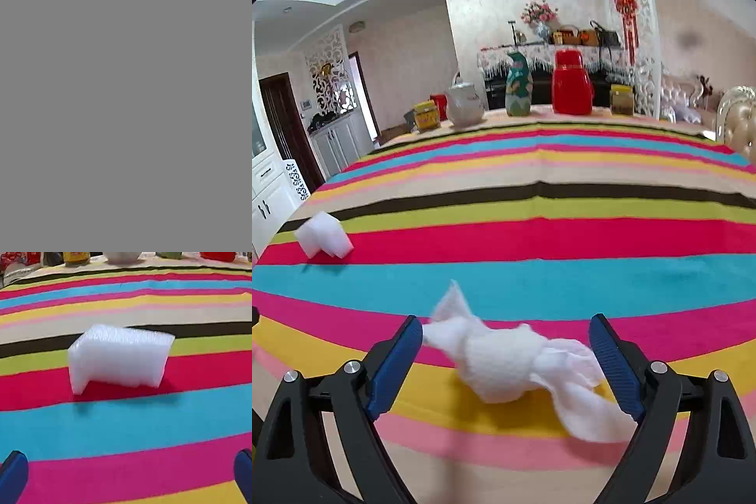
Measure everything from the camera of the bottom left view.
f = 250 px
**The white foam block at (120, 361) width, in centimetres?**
It's about 5.9 centimetres across.

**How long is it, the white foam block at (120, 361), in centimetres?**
Approximately 9.5 centimetres.

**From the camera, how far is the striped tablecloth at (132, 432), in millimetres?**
The camera is 210 millimetres from the striped tablecloth at (132, 432).

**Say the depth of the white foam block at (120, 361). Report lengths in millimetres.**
I'd estimate 236 millimetres.

